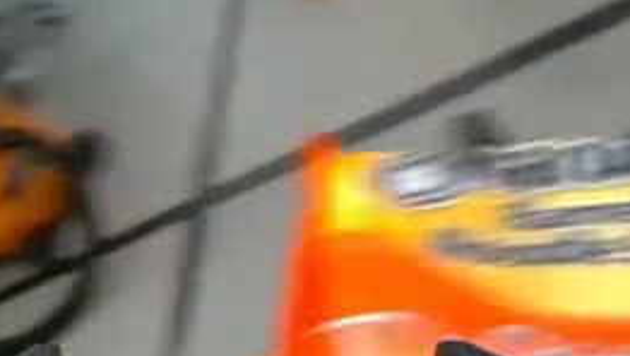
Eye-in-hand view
The camera sees pixel (128, 169) at a depth of 2.31 m.
Between pixel (462, 287) and pixel (436, 30), the one lying at greater depth is pixel (436, 30).
Measured from the camera, the closer of pixel (183, 203) and pixel (510, 196) is pixel (510, 196).
In this image, the depth of pixel (162, 234) is roughly 2.00 m.
